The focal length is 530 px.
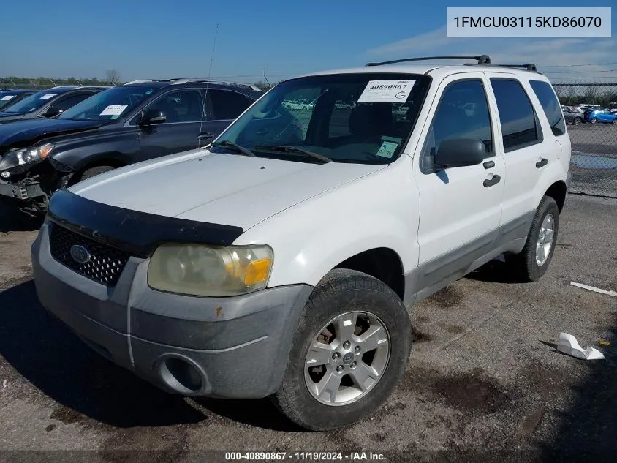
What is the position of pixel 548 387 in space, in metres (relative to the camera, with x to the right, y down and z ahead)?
(1.42, 0.92, 3.13)

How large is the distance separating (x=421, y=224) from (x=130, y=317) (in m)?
1.66

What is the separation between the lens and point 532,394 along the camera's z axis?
3060 mm

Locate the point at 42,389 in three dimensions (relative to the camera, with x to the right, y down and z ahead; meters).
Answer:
(-1.57, 0.93, 3.11)

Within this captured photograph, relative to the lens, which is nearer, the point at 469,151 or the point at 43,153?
the point at 469,151

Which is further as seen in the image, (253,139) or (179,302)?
(253,139)

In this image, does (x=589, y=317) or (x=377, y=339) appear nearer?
(x=377, y=339)

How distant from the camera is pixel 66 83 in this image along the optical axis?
36.1 m

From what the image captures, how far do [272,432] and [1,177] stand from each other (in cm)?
483

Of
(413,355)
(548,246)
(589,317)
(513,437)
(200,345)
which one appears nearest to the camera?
(200,345)

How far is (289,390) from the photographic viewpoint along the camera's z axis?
2420 millimetres

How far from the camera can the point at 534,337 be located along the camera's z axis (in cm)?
378

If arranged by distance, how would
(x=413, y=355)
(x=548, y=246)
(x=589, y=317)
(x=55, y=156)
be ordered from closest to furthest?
(x=413, y=355)
(x=589, y=317)
(x=548, y=246)
(x=55, y=156)

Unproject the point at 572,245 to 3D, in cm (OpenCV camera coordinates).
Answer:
(304, 16, 610)

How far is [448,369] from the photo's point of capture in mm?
3329

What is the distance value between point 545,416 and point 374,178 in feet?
5.19

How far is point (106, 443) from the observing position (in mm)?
2624

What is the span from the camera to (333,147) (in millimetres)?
3283

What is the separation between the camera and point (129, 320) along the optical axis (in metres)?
2.25

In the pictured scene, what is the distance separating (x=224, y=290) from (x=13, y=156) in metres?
4.86

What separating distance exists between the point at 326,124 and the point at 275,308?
1808 millimetres

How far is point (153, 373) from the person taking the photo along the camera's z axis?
229 cm

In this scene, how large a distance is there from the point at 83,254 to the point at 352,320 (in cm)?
133
